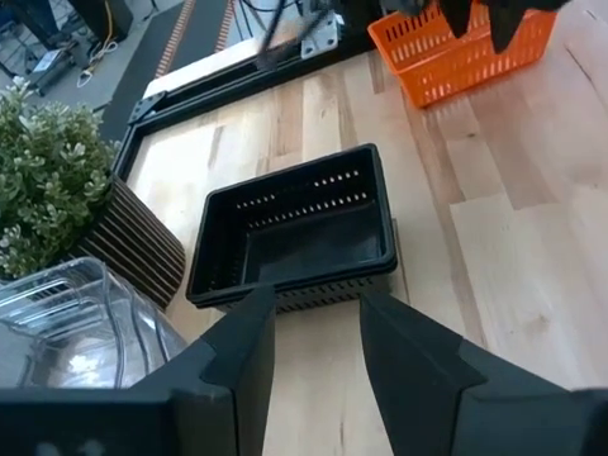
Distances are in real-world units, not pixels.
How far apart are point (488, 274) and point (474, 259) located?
0.016 meters

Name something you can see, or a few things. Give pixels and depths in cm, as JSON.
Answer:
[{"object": "black basket", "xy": [297, 234], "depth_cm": 39.0}]

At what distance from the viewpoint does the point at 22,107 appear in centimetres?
29.9

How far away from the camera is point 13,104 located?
0.974 ft

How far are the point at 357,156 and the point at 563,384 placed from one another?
209 millimetres

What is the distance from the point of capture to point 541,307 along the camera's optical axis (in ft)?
0.916

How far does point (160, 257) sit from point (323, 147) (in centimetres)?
21.2

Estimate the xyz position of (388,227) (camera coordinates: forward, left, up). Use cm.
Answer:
(28.9, -5.8, 0.0)

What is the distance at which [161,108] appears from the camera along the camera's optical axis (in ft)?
2.178

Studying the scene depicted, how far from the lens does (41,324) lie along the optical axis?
0.285 metres

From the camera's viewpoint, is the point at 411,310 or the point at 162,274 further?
the point at 162,274

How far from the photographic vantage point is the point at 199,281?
1.055 ft

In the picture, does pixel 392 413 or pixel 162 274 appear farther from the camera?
pixel 162 274

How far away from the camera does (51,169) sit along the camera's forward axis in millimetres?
293

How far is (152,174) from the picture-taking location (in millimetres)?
570

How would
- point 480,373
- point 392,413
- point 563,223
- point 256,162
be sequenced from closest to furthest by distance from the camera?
point 480,373
point 392,413
point 563,223
point 256,162

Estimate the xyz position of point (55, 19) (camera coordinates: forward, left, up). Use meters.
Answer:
(3.378, 2.133, 1.785)

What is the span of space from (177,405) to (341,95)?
511mm
